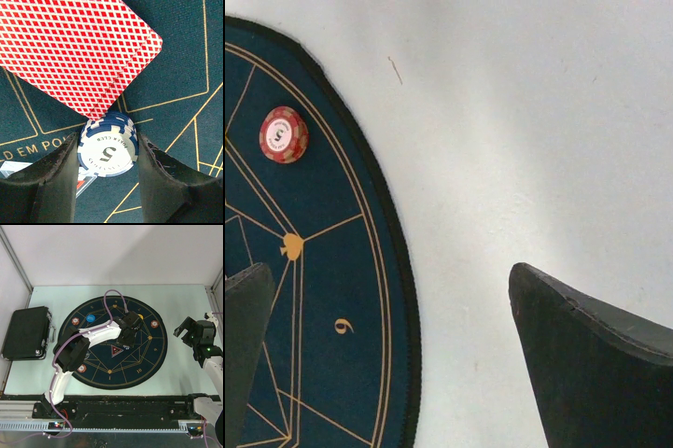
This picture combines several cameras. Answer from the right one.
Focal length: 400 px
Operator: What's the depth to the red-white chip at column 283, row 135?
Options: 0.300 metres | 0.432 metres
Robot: 0.300 metres
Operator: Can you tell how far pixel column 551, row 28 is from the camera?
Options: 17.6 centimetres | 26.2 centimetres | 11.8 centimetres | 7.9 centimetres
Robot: 26.2 centimetres
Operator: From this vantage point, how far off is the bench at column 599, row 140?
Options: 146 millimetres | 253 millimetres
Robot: 253 millimetres
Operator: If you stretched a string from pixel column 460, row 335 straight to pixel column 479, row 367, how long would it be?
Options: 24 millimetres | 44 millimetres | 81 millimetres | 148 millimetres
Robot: 24 millimetres
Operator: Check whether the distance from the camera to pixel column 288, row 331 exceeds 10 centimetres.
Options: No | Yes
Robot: Yes
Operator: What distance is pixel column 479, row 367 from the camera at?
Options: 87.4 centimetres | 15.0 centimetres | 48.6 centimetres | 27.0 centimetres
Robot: 27.0 centimetres
